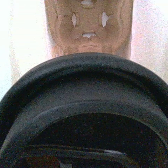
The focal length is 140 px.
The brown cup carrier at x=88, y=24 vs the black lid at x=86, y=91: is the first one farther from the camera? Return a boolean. True
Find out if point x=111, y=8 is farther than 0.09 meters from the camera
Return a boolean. True
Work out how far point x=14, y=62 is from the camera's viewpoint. 0.246 meters.
